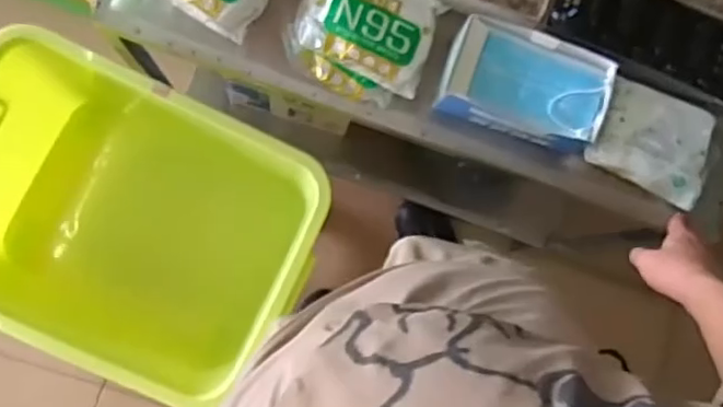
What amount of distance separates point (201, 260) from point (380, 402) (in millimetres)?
1001

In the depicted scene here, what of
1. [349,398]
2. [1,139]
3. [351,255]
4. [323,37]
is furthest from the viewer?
[351,255]

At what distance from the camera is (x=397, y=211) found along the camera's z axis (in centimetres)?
152.5

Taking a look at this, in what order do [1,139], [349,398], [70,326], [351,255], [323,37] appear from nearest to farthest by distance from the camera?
[349,398] → [323,37] → [1,139] → [70,326] → [351,255]

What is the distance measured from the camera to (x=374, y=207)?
4.988 ft

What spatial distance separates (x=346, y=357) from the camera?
1.443 ft

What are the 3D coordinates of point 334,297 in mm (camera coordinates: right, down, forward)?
(-29, 101, 717)

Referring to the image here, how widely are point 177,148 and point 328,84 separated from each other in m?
0.570

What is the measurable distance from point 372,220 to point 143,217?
1.660ft

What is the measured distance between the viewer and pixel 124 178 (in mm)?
1262

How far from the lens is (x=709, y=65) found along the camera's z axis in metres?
0.775

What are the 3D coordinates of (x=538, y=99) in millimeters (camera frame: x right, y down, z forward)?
(206, -121, 752)

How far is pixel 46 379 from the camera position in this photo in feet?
5.725

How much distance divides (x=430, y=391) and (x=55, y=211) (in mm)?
1006

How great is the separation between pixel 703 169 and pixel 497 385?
1.795 ft

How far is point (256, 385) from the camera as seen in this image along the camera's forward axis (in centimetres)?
64.8

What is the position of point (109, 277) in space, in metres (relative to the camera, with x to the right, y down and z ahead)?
(-0.488, 0.142, 1.298)

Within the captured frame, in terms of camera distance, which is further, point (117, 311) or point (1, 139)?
point (117, 311)

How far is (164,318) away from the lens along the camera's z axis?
132.4cm

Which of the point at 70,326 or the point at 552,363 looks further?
the point at 70,326

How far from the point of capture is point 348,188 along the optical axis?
1501mm

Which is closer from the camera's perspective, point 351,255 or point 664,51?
point 664,51

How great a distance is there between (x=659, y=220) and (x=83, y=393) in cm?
154.7
